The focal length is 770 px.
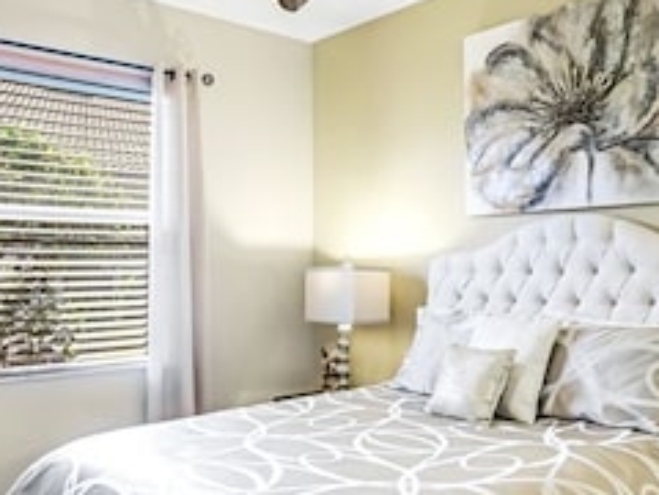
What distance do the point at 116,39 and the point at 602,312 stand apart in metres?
2.59

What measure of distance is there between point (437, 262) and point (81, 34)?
201 centimetres

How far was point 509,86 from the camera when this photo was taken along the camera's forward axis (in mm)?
3446

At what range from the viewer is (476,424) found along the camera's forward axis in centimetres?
250

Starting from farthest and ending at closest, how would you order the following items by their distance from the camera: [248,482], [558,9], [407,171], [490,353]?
[407,171] > [558,9] > [490,353] > [248,482]

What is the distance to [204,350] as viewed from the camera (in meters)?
3.90

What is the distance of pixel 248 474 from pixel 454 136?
89.2 inches

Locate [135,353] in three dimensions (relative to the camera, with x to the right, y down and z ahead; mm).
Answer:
(-973, 537, 3857)

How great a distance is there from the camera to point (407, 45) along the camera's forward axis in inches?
158

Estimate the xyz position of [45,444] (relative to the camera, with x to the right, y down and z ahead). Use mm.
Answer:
(-1307, 908, 3517)

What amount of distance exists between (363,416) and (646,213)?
138 cm

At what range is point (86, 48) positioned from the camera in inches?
146

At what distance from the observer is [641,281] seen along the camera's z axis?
9.41 feet

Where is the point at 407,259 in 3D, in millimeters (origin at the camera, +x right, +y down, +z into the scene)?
(408, 70, 3989)

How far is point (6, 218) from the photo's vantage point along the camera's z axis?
11.4ft

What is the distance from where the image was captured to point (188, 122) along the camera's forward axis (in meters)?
3.95

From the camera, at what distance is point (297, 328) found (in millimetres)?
4476

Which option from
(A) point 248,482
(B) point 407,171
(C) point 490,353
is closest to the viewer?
(A) point 248,482

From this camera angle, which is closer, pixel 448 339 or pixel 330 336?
pixel 448 339

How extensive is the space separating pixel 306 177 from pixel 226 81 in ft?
2.40

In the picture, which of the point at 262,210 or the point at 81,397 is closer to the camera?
the point at 81,397

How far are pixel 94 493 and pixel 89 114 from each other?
224 centimetres

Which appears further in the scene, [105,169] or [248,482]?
[105,169]
